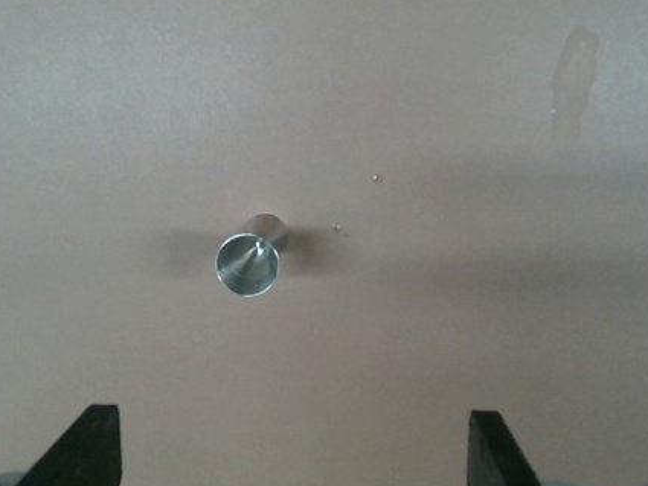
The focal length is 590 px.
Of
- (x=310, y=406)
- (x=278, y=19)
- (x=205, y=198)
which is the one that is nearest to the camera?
(x=278, y=19)

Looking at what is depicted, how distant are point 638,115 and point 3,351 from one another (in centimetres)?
64.9

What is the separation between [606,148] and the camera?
1.779ft

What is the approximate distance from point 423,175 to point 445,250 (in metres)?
0.07

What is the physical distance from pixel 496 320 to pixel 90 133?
42.4 cm

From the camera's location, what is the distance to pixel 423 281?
569 mm

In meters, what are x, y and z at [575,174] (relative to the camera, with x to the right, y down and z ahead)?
(0.236, -0.065, 0.547)

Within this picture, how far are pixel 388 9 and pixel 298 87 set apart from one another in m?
0.11

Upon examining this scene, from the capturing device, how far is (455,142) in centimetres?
54.2

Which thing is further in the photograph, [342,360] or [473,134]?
[342,360]

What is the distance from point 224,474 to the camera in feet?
2.01

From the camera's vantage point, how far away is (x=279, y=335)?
58.2 cm

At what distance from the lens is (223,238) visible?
563 mm

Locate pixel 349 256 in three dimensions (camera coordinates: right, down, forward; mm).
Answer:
(25, 12, 565)

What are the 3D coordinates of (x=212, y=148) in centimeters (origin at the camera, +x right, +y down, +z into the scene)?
(-10.3, -8.8, 54.5)

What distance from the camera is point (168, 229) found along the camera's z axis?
56.1cm

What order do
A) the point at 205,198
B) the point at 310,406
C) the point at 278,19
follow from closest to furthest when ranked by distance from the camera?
the point at 278,19, the point at 205,198, the point at 310,406

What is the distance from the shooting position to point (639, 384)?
590mm

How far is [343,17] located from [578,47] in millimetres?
215

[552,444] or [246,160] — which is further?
[552,444]

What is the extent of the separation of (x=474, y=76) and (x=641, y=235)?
22.2 cm

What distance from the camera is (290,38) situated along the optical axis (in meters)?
0.52

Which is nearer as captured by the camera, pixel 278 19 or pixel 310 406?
pixel 278 19
